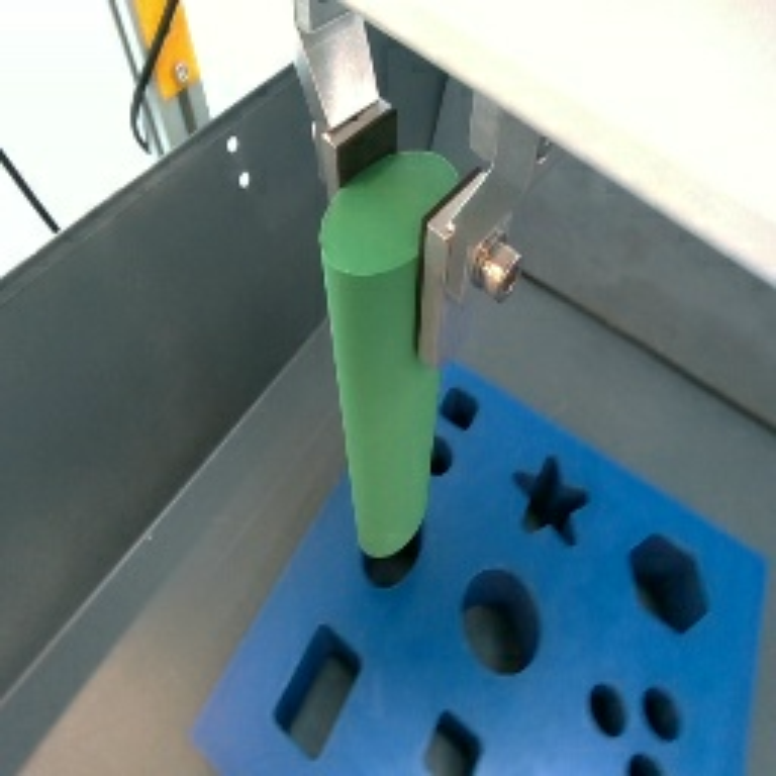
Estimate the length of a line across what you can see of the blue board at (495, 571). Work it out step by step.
Actual size ≈ 26.8 cm
Opposite edges: (286, 571), (762, 571)
Size in pixels = 762 - 286 = 476 px
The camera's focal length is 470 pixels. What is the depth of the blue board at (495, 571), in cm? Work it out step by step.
Depth = focal length · actual size / size in pixels = 470 · 26.8 / 476 = 26.5 cm
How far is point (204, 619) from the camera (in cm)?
30.1
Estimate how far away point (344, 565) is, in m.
0.268
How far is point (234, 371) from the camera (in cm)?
36.0
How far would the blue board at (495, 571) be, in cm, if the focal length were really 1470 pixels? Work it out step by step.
Depth = focal length · actual size / size in pixels = 1470 · 26.8 / 476 = 82.8 cm
